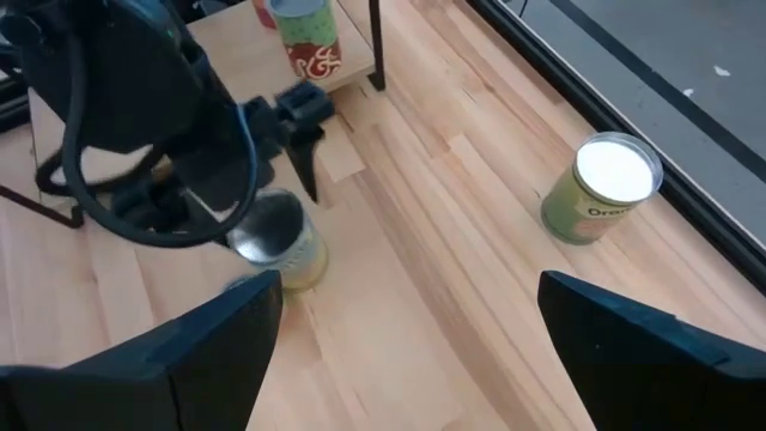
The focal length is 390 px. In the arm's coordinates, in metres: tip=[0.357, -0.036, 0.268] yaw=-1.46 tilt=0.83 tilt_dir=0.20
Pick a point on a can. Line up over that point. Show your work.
Can: at (611, 180)
Where the gripper would land: (422, 372)
Error right in the image ~ 0.162 m
Error up in the image ~ 0.138 m
Image right, in the arm's axes = (cos(yaw), sin(yaw)) = (cos(-1.46), sin(-1.46)) = (0.111, -0.994)
Image up, in the arm's axes = (-sin(yaw), cos(yaw)) = (0.994, 0.111)
Move = error right * image right + error up * image up = 0.162 * (0.111, -0.994) + 0.138 * (0.994, 0.111) = (0.155, -0.146) m
New position = tip + move = (0.357, -0.036) + (0.155, -0.146) = (0.512, -0.182) m
Length of the move = sqrt(0.155**2 + (-0.146)**2) = 0.213 m
Lined up already (within 0.02 m)? 0.213 >= 0.02, so no
